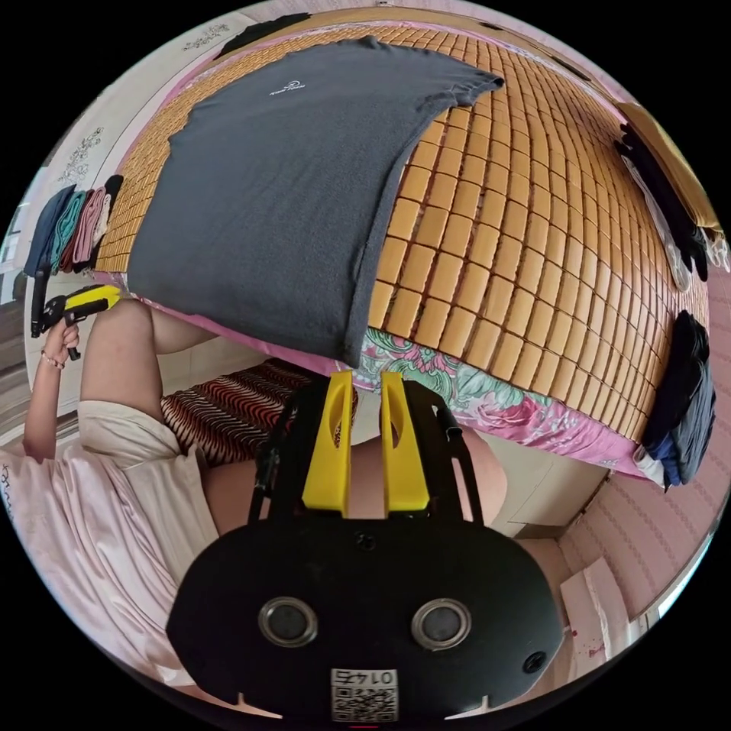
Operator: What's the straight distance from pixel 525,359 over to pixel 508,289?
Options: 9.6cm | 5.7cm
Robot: 5.7cm
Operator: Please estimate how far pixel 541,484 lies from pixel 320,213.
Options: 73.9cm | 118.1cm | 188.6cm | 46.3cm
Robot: 118.1cm
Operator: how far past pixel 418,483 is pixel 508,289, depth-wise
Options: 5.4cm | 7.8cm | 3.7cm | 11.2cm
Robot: 7.8cm
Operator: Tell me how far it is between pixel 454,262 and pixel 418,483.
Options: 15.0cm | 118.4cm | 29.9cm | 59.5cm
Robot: 15.0cm
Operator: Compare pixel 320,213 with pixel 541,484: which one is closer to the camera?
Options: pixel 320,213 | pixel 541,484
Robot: pixel 320,213
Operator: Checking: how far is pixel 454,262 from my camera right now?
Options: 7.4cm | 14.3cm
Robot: 14.3cm
